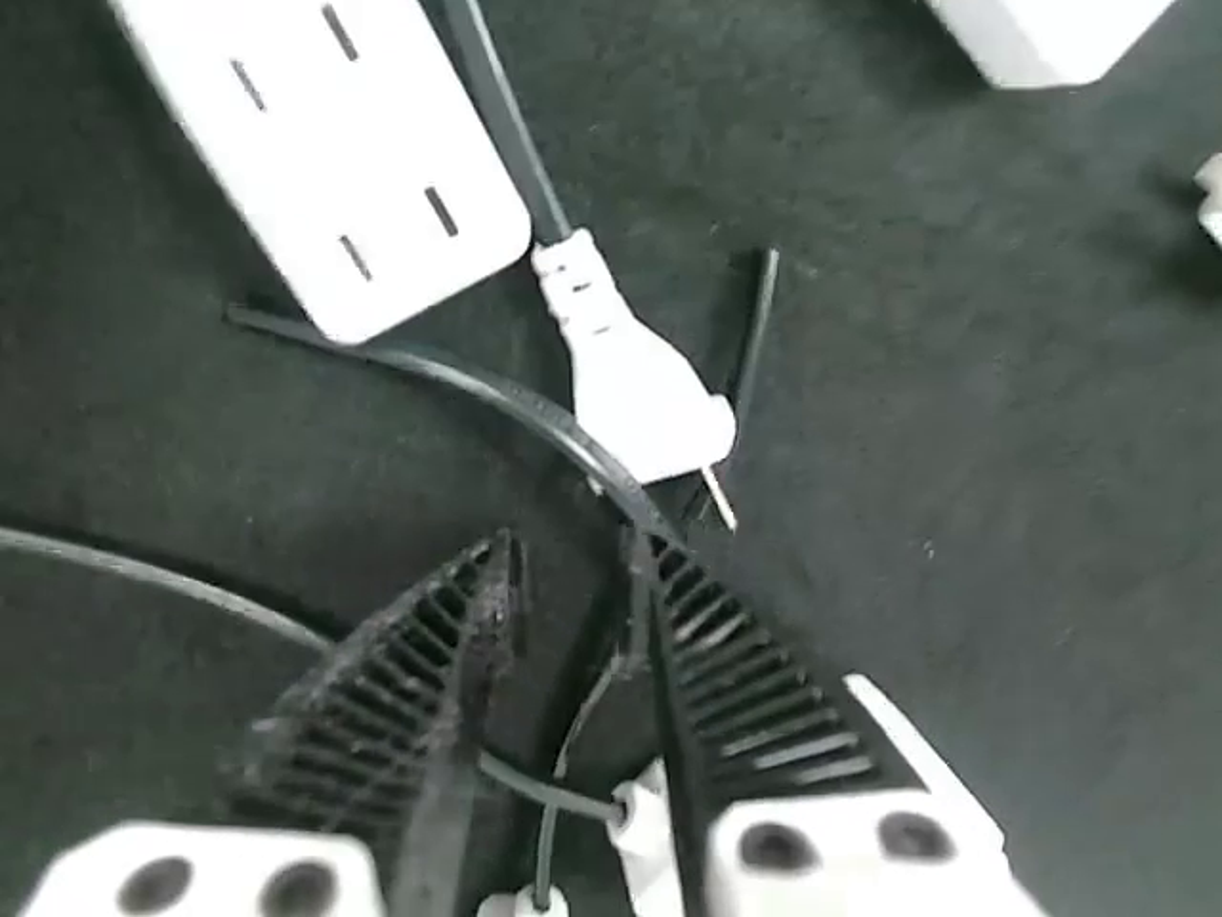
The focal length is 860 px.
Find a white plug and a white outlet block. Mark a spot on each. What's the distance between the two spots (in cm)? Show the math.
White plug: at (642, 402), depth ≈ 14.0 cm
White outlet block: at (329, 113), depth ≈ 10.3 cm
Gap in the image plane ≈ 5.1 cm
Depth gap = 14.0 - 10.3 = 3.7 cm
Total distance = √(gap in the image plane² + depth gap²) = √(5.1² + 3.7²) = 6.3 cm
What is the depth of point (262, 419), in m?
0.135
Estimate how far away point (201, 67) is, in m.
0.099
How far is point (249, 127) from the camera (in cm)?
10.2
